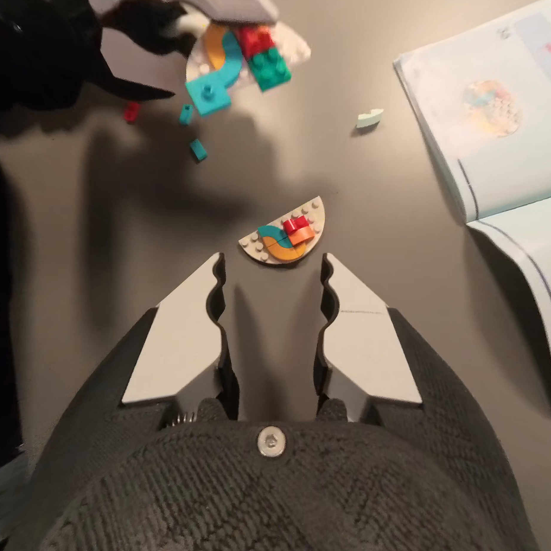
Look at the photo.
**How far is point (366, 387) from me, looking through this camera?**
64 mm

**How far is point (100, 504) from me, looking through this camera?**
42 mm

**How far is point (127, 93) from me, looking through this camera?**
156 mm

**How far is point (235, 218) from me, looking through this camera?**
176 mm

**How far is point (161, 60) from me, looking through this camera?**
129 mm

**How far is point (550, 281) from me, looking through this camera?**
118 mm

